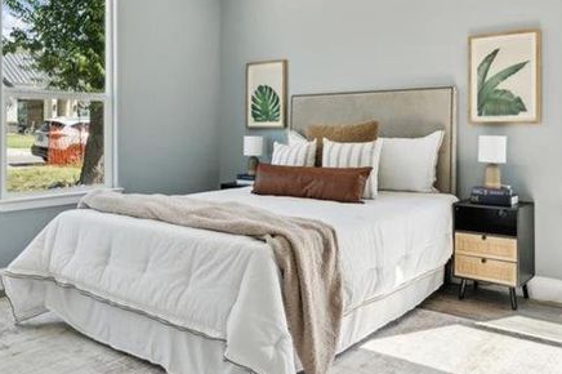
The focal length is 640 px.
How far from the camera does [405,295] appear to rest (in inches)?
157

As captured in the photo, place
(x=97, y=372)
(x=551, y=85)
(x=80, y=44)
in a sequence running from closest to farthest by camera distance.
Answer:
(x=97, y=372) < (x=551, y=85) < (x=80, y=44)

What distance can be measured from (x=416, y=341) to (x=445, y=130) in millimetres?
1695

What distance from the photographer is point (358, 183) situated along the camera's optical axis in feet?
13.6

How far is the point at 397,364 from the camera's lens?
3.36m

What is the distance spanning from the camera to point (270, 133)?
6013 millimetres

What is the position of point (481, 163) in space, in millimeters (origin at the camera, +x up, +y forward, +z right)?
(178, 4549, 1439)

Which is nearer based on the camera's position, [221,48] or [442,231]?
[442,231]

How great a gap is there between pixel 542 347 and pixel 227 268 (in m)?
1.81

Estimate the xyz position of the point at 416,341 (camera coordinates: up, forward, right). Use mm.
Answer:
(-842, 3650, 758)

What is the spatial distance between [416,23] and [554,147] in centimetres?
141

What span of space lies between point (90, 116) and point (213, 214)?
7.75ft

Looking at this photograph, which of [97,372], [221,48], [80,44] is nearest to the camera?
[97,372]

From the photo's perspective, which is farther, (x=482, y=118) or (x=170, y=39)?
(x=170, y=39)

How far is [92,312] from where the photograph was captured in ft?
12.0

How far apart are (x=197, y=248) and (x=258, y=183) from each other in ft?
4.89

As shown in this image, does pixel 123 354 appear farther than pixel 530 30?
No

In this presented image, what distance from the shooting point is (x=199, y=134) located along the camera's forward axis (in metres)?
6.19

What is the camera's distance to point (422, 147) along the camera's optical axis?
15.1 ft

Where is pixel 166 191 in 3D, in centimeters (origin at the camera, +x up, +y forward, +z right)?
(-3, 588, -104)

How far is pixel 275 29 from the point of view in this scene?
231 inches

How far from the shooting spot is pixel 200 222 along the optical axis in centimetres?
326

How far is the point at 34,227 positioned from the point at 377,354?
2.82 metres
